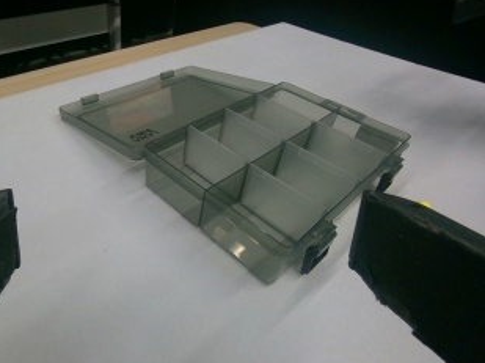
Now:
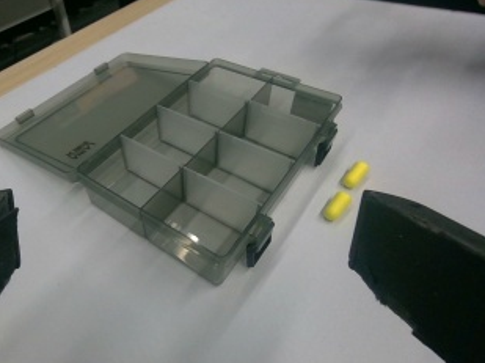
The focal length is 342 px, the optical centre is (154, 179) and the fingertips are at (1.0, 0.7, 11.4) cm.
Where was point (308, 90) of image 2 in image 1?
[374, 124]
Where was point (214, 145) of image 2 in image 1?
[278, 154]
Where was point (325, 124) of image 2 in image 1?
[392, 157]
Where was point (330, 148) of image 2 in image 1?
[392, 182]
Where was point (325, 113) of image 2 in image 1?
[390, 149]
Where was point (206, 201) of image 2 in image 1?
[262, 206]
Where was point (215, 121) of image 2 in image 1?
[282, 133]
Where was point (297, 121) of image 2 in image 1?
[364, 147]
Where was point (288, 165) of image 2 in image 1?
[355, 182]
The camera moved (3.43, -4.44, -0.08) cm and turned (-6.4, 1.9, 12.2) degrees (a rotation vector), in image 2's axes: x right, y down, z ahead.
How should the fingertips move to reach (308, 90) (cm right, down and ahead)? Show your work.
In image 1: (374, 124)
Lens distortion: small
Without the rotation = (374, 124) rotated by (6.4, -1.9, -12.2) degrees = (344, 41)
Shift in y = 41 - 90 = -49 px
Pixels from centre = 41 - 179 = -138 px
Depth = (focal length · move down - pixels from centre · move ahead) / shift = (342 · (-4.44) - (-138) · (-0.08)) / (-49) = (-1518.48 - 11.04) / (-49) = -1529.52 / (-49) = 31.2 cm
Right of the camera ≈ 14.2 cm
Down from the camera ≈ -8.2 cm
From the fingertips = (right, down, depth) - fingertips = (14.2, -8.2, 31.2) - (1.0, 0.7, 11.4) = (13.2, -8.9, 19.8) cm
Is that point where the fingertips would close? no
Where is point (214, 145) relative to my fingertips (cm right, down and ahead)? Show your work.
In image 1: (278, 154)
Lens distortion: small
Without the rotation = (278, 154) rotated by (6.4, -1.9, -12.2) degrees = (255, 91)
Shift in y = 91 - 145 = -54 px
Pixels from centre = 91 - 179 = -88 px
Depth = (focal length · move down - pixels from centre · move ahead) / shift = (342 · (-4.44) - (-88) · (-0.08)) / (-54) = (-1518.48 - 7.04) / (-54) = -1525.52 / (-54) = 28.3 cm
Right of the camera = (x - centre x) · depth / focal length = (214 - 154) · 28.3 / 342 = 5.0 cm
Down from the camera = (y - centre y) · depth / focal length = (145 - 179) · 28.3 / 342 = -2.8 cm
From the fingertips = (right, down, depth) - fingertips = (5.0, -2.8, 28.3) - (1.0, 0.7, 11.4) = (4.0, -3.5, 16.9) cm
Is that point where the fingertips would close? no
